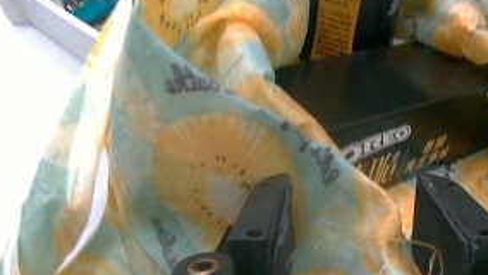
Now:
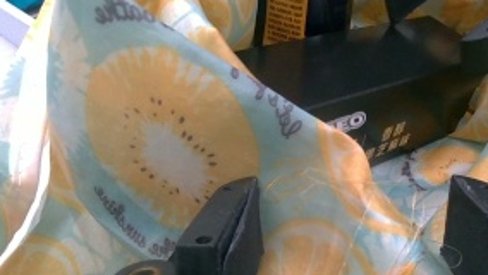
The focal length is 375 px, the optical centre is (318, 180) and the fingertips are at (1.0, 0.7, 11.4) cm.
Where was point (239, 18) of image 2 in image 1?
[289, 44]
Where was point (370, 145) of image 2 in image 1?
[411, 156]
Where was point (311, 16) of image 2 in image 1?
[359, 31]
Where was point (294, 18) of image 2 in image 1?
[343, 32]
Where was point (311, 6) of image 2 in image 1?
[360, 21]
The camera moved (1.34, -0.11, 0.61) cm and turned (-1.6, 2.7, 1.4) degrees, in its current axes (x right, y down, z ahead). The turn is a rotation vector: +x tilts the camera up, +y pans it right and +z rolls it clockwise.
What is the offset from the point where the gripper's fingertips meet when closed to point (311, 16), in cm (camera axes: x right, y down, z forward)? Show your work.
In image 1: (359, 31)
Lens distortion: small
Corrected for the turn = (359, 31) rotated by (1.6, -2.7, -1.4) degrees = (338, 19)
Disparity in x = 338 - 311 = 27 px
Pixels from centre = 338 - 318 = 20 px
Depth = (focal length · move right - pixels from centre · move ahead) / disparity = (375 · 1.34 - 20 · 0.61) / 27 = (502.5 - 12.2) / 27 = 490.3 / 27 = 18.2 cm
Right of the camera = (x - centre x) · depth / focal length = (311 - 318) · 18.2 / 375 = -0.3 cm
Down from the camera = (y - centre y) · depth / focal length = (16 - 180) · 18.2 / 375 = -8.0 cm
From the fingertips = (right, down, depth) - fingertips = (-0.3, -8.0, 18.2) - (1.0, 0.7, 11.4) = (-1.3, -8.7, 6.8) cm
Is that point where the fingertips would close? no
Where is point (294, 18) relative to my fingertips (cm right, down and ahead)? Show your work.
In image 1: (343, 32)
Lens distortion: small
Corrected for the turn = (343, 32) rotated by (1.6, -2.7, -1.4) degrees = (322, 20)
Disparity in x = 322 - 294 = 28 px
Pixels from centre = 322 - 318 = 4 px
Depth = (focal length · move right - pixels from centre · move ahead) / disparity = (375 · 1.34 - 4 · 0.61) / 28 = (502.5 - 2.44) / 28 = 500.06 / 28 = 17.9 cm
Right of the camera = (x - centre x) · depth / focal length = (294 - 318) · 17.9 / 375 = -1.1 cm
Down from the camera = (y - centre y) · depth / focal length = (18 - 180) · 17.9 / 375 = -7.7 cm
From the fingertips = (right, down, depth) - fingertips = (-1.1, -7.7, 17.9) - (1.0, 0.7, 11.4) = (-2.1, -8.4, 6.5) cm
Is that point where the fingertips would close? no
